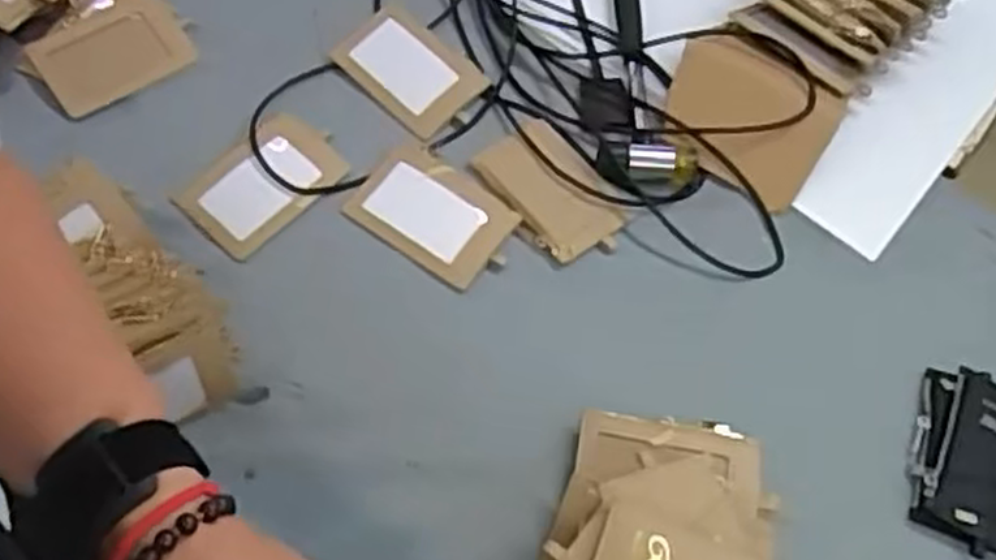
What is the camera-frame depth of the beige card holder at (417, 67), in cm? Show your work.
Edge pixels: (361, 27), (458, 114)
Physical size across the view ~ 10.4 cm
Size in the image = sqrt((458 - 361)**2 + (114 - 27)**2) = 130 px
Focal length ~ 990 px
Distance = focal length * physical size / size in the image = 990 * 10.4 / 130 = 79.2 cm
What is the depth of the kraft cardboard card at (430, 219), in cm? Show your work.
Edge pixels: (373, 172), (495, 257)
Physical size across the view ~ 10.8 cm
Size in the image = sqrt((495 - 373)**2 + (257 - 172)**2) = 149 px
Distance = focal length * physical size / size in the image = 990 * 10.8 / 149 = 71.8 cm
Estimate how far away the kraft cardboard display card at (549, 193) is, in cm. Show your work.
Edge pixels: (507, 135), (608, 248)
Physical size across the view ~ 11.2 cm
Size in the image = sqrt((608 - 507)**2 + (248 - 135)**2) = 152 px
Distance = focal length * physical size / size in the image = 990 * 11.2 / 152 = 72.9 cm
